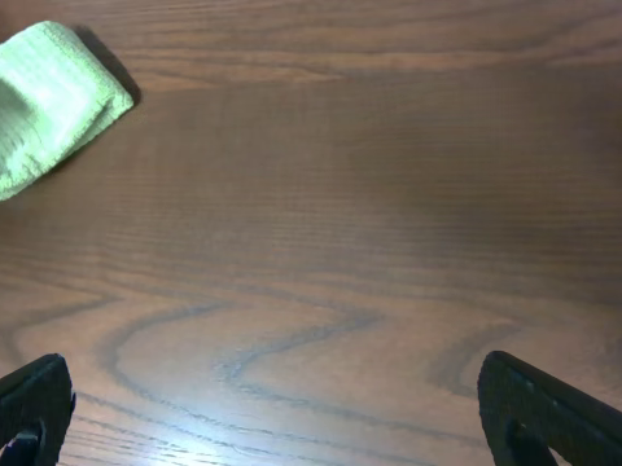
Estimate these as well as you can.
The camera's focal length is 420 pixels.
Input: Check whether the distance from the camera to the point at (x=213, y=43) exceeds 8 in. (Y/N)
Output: Y
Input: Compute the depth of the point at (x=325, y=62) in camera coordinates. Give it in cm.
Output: Its depth is about 33.6 cm.
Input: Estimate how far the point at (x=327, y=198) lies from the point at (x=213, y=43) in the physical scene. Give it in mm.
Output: I'd say 178 mm.
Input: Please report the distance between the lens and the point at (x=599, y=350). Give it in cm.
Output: Around 26.1 cm.
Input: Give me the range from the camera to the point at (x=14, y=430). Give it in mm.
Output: Close to 72 mm.
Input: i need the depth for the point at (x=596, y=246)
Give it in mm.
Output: Roughly 276 mm.
